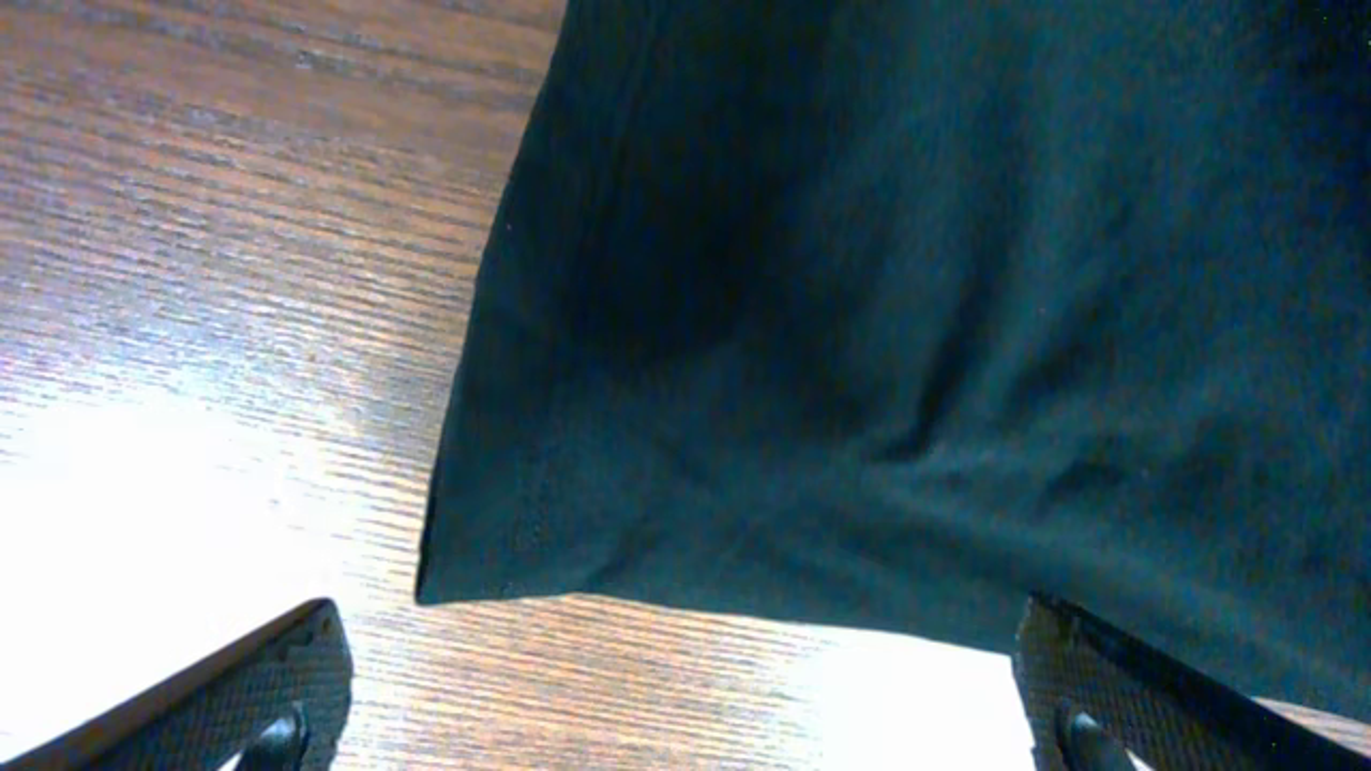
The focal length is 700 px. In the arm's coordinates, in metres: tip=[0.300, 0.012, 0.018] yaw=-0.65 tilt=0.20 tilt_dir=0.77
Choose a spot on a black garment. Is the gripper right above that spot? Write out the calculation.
Black garment: pixel (915, 354)
Where the gripper would land: (677, 546)
Error right in the picture: about 0.039 m
Error up in the picture: about 0.033 m
Picture right, in the arm's axes = (cos(yaw), sin(yaw)) = (cos(-0.65), sin(-0.65)) = (0.796, -0.605)
Picture up, in the arm's axes = (-sin(yaw), cos(yaw)) = (0.605, 0.796)
Move = error right * picture right + error up * picture up = 0.039 * (0.796, -0.605) + 0.033 * (0.605, 0.796) = (0.051, 0.003) m
New position = tip + move = (0.300, 0.012) + (0.051, 0.003) = (0.351, 0.015) m
Distance to move = sqrt(0.051^2 + 0.003^2) = 0.051 m
Lined up (within 0.02 m)? 0.051 >= 0.02, so no
